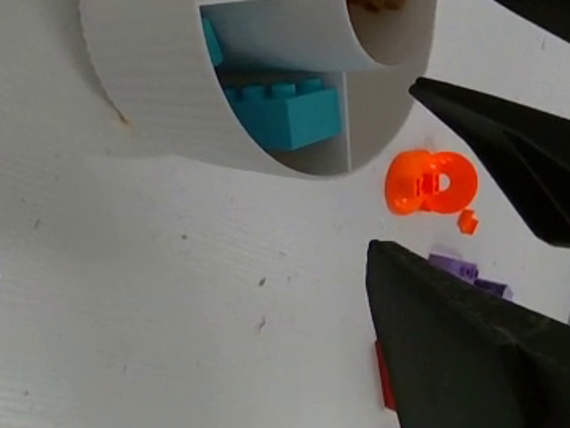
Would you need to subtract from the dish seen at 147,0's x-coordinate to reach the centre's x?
no
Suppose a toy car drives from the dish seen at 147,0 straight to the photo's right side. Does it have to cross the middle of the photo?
yes
